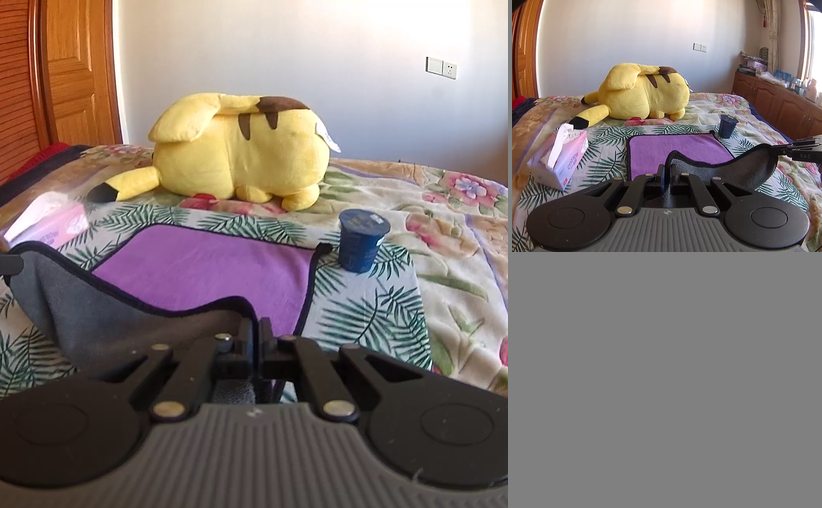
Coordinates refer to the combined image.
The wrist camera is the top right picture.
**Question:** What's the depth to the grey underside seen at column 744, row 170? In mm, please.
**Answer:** Approximately 209 mm

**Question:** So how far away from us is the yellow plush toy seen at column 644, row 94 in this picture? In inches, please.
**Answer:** Approximately 21.2 in

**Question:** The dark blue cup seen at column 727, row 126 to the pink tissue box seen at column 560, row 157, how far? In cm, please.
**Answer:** Approximately 47.9 cm

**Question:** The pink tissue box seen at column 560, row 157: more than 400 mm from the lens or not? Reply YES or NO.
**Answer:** NO

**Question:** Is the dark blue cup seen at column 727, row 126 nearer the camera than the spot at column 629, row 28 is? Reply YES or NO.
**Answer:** YES

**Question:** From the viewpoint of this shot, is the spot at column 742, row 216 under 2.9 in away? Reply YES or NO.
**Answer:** YES

